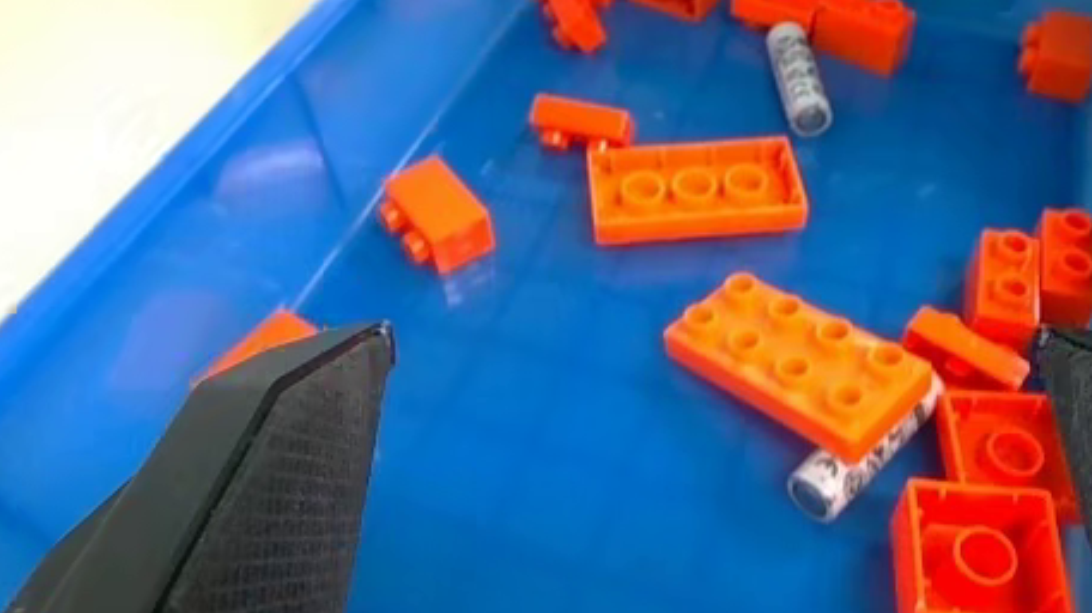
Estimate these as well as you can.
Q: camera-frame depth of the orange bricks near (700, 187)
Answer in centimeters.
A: 26.0 centimeters.
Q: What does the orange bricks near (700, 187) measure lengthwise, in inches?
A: 2.3 inches.
